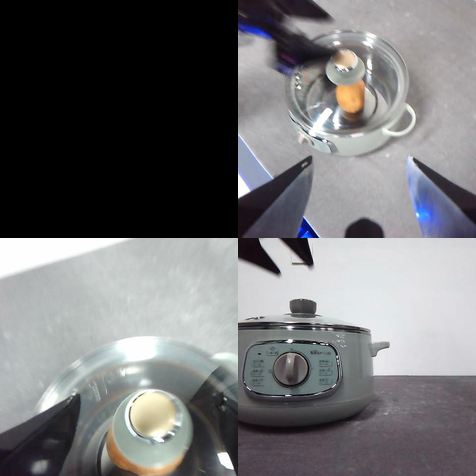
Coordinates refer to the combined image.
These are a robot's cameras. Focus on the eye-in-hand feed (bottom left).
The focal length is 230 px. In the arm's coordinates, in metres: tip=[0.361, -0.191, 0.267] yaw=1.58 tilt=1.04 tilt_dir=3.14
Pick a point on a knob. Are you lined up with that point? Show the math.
Knob: pixel (153, 417)
Spot straight below the gripper: (146, 440)
Gap right in the picture ≈ 0.006 m
Gap up in the picture ≈ 0.016 m
Picture right, in the arm's axes = (cos(yaw), sin(yaw)) = (cos(1.58), sin(1.58)) = (-0.009, 1.000)
Picture up, in the arm's axes = (-sin(yaw), cos(yaw)) = (-1.000, -0.009)
Move = gap right × picture right + gap up × picture up = 0.006 × (-0.009, 1.000) + 0.016 × (-1.000, -0.009) = (-0.016, 0.006) m
Goal = tip + move = (0.361, -0.191) + (-0.016, 0.006) = (0.345, -0.185) m
Distance to move = √((-0.016)² + 0.006²) = 0.017 m
Lined up (within 0.02 m)? 0.017 < 0.02, so yes
